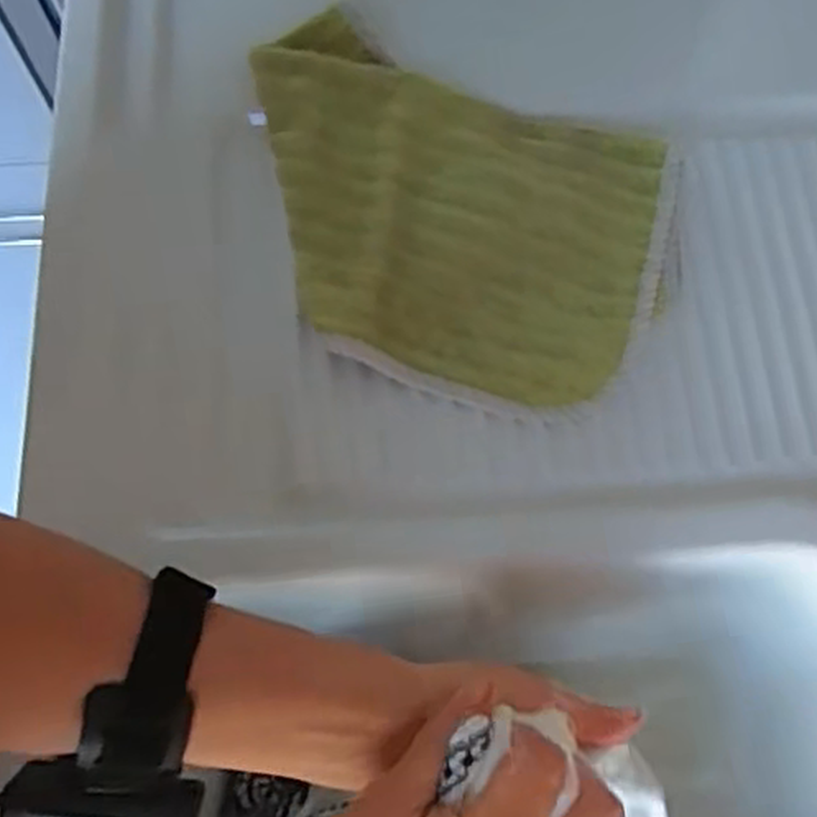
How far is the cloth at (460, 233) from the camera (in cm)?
49.3
